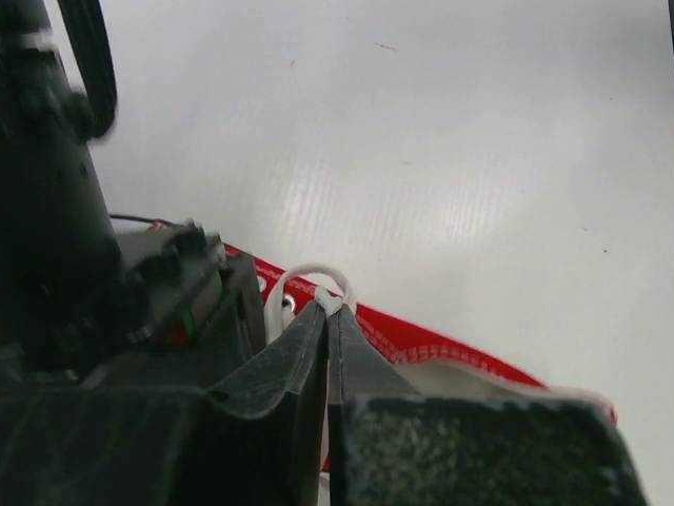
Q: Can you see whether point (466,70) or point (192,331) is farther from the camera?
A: Point (466,70)
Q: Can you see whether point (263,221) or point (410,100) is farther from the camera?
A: Point (410,100)
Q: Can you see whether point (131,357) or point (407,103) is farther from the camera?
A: Point (407,103)
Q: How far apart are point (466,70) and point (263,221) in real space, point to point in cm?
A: 17.9 centimeters
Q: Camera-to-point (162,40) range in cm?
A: 30.2 centimeters
